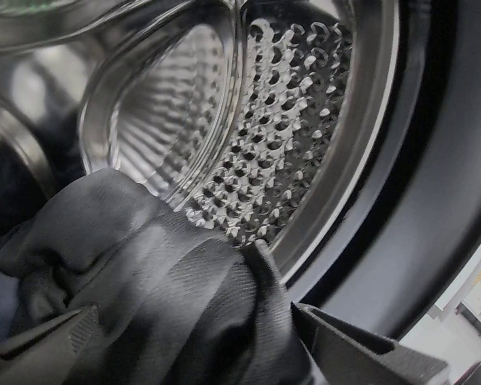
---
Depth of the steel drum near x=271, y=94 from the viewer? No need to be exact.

0.26 m

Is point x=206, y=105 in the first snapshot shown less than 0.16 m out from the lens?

No

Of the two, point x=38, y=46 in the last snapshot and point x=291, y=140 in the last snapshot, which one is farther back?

Point x=291, y=140 in the last snapshot

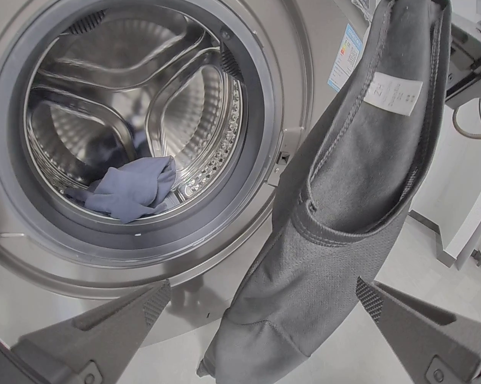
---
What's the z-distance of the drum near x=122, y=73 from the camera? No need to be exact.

0.34 m

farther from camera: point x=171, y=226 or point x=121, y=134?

Point x=121, y=134

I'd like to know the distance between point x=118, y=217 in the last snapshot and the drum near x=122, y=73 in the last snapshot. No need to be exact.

0.29 m

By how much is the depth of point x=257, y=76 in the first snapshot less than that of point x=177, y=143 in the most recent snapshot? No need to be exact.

0.25 m

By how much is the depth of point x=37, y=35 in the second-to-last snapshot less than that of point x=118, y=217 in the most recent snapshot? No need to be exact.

0.18 m

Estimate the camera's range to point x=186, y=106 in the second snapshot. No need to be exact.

0.48 m

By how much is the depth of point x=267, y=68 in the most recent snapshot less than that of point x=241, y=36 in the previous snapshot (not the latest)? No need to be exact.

0.05 m

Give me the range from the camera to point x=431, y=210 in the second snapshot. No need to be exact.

1.75 m

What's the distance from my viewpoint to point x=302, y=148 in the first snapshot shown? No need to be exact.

0.25 m

